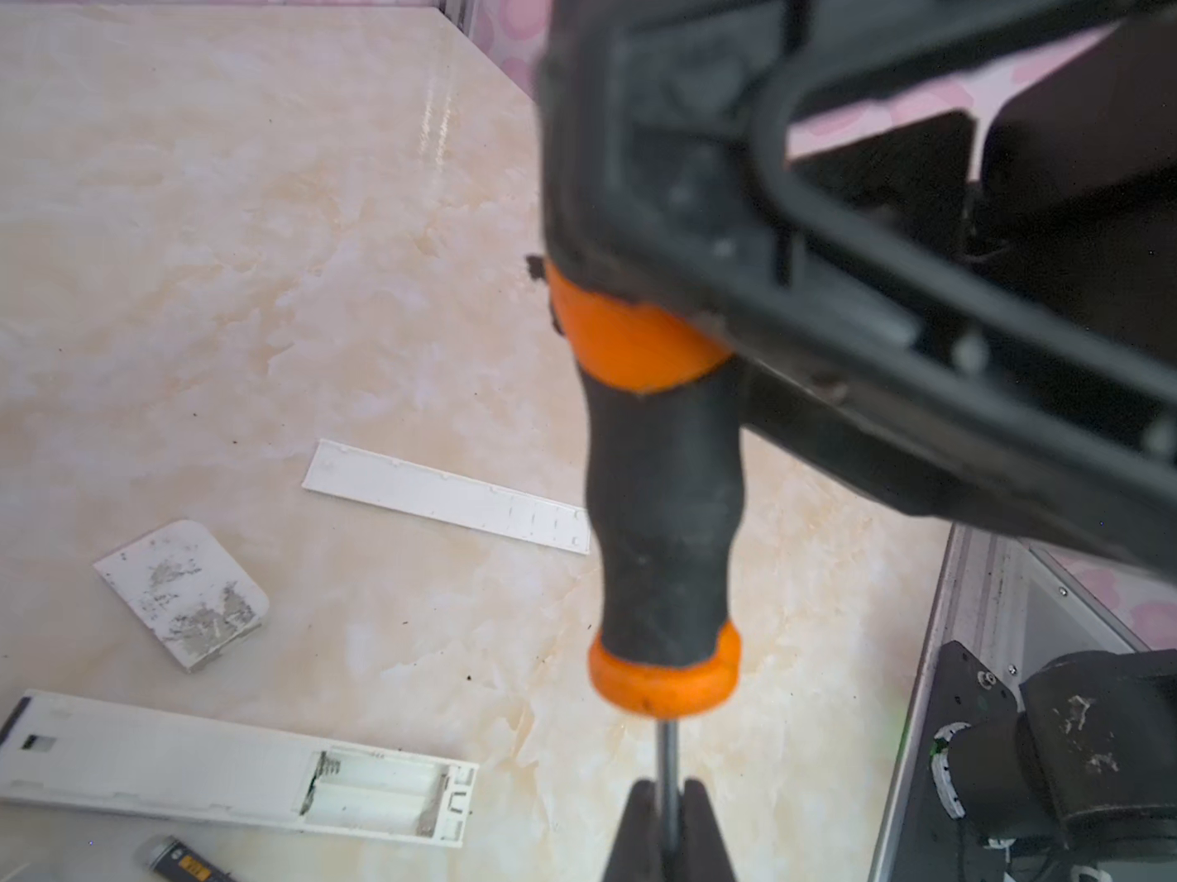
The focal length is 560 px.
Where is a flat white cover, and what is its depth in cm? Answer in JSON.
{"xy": [184, 592], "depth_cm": 22.6}
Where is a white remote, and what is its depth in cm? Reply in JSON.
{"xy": [149, 755], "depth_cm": 18.8}
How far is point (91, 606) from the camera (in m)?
0.219
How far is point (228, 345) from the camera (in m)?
0.295
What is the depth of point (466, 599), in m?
0.287
